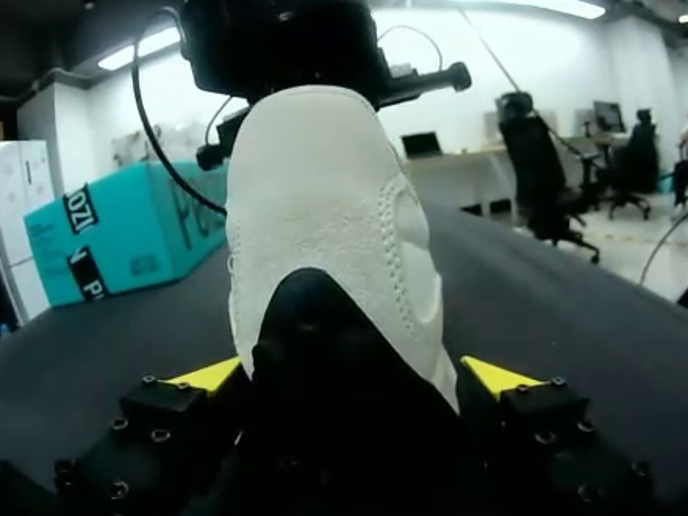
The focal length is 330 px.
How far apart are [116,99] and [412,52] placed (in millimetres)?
3299

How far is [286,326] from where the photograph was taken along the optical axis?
0.270 feet

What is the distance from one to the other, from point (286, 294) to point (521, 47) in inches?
165.18

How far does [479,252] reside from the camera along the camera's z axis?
0.281 metres

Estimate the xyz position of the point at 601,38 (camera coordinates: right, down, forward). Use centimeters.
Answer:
(354.4, -300.1, 272.8)

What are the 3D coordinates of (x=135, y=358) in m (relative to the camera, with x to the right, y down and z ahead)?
(-0.158, 0.078, 0.206)

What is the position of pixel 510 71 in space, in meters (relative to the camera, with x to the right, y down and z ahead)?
(1.846, -2.068, 2.909)

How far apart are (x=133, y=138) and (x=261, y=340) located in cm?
385.2

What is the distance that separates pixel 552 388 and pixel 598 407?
0.180ft

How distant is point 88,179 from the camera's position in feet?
9.502

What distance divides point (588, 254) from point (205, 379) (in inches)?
94.60

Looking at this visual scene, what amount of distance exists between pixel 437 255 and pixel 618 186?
3630 millimetres

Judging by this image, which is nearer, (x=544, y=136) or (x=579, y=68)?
(x=544, y=136)

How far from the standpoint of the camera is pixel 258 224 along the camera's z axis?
8.7 centimetres

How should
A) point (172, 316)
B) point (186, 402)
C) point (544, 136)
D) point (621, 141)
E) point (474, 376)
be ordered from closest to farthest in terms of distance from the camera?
1. point (186, 402)
2. point (474, 376)
3. point (172, 316)
4. point (544, 136)
5. point (621, 141)

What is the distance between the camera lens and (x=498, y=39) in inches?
110.62

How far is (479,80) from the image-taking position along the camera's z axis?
2.923m

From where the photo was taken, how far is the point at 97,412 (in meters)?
0.142

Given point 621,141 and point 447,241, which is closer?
point 447,241

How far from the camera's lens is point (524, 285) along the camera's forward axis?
0.202m

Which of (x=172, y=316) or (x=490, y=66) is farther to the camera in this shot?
(x=490, y=66)

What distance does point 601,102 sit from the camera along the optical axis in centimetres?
298.3

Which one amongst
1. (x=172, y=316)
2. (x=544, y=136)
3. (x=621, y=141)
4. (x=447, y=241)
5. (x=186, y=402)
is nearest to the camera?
(x=186, y=402)
